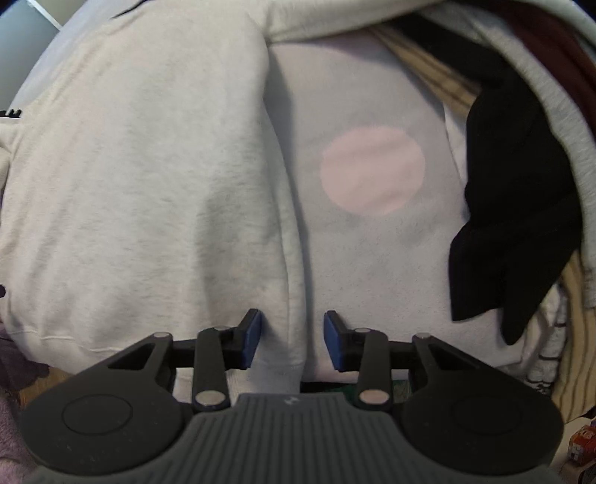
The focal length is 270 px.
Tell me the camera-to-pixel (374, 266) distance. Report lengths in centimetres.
16.0 centimeters.
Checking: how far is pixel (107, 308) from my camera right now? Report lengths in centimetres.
18.0 centimeters.
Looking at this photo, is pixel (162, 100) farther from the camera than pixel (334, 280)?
Yes.
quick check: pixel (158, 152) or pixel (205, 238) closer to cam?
Pixel (205, 238).
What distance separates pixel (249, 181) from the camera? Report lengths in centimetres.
14.6 centimeters.
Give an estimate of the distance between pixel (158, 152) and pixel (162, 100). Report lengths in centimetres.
6.3 centimeters.
